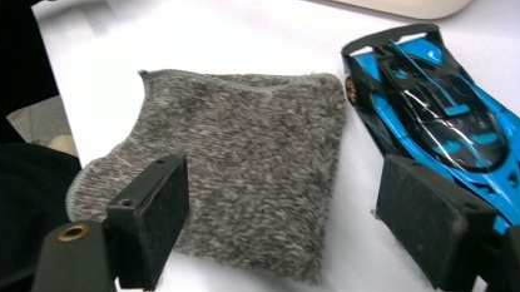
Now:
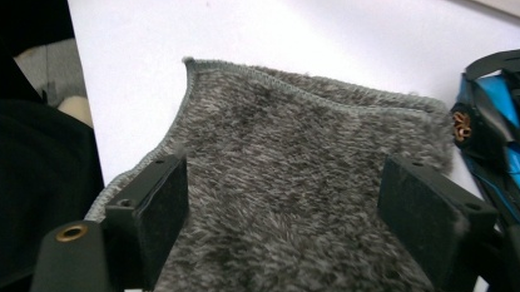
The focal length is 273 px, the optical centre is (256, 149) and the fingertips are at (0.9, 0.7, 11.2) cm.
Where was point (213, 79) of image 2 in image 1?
[162, 83]
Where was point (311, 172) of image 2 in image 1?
[240, 136]
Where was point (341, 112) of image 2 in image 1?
[260, 92]
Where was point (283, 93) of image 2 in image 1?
[216, 86]
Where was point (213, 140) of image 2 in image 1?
[166, 127]
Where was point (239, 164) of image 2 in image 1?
[187, 140]
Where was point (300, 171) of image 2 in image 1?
[232, 137]
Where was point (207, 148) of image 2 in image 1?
[162, 133]
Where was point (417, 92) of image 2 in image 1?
[315, 71]
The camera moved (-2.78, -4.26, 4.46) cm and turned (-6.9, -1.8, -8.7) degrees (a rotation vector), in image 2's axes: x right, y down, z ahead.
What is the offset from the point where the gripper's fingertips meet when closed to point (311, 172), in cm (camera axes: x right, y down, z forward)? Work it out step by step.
Match in image 1: (240, 136)
Lens distortion: small
With the camera's turn undone = (240, 136) rotated by (6.9, 1.8, 8.7) degrees = (253, 101)
Shift in y = 101 - 172 = -71 px
Pixels from centre = 101 - 149 = -48 px
Depth = (focal length * move down - pixels from centre * move ahead) / shift = (273 * (-4.26) - (-48) * 4.46) / (-71) = (-1162.98 - (-214.08)) / (-71) = -948.9 / (-71) = 13.4 cm
Right of the camera = (x - centre x) * depth / focal length = (311 - 256) * 13.4 / 273 = 2.7 cm
Down from the camera = (y - centre y) * depth / focal length = (172 - 149) * 13.4 / 273 = 1.1 cm
From the fingertips = (right, down, depth) - fingertips = (2.7, 1.1, 13.4) - (0.9, 0.7, 11.2) = (1.8, 0.4, 2.2) cm
Would closing now pinch that exact spot? no
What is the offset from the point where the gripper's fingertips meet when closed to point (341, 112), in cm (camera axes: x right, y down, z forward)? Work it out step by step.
Match in image 1: (260, 92)
Lens distortion: small
With the camera's turn undone = (260, 92) rotated by (6.9, 1.8, 8.7) degrees = (280, 59)
Shift in x = 280 - 341 = -61 px
Pixels from centre = 280 - 256 = 24 px
Depth = (focal length * move right - pixels from centre * move ahead) / shift = (273 * (-2.78) - 24 * 4.46) / (-61) = (-758.94 - 107.04) / (-61) = -865.98 / (-61) = 14.2 cm
Right of the camera = (x - centre x) * depth / focal length = (341 - 256) * 14.2 / 273 = 4.4 cm
Down from the camera = (y - centre y) * depth / focal length = (112 - 149) * 14.2 / 273 = -1.9 cm
From the fingertips = (right, down, depth) - fingertips = (4.4, -1.9, 14.2) - (0.9, 0.7, 11.2) = (3.5, -2.6, 3.0) cm
Would closing now pinch that exact spot? no
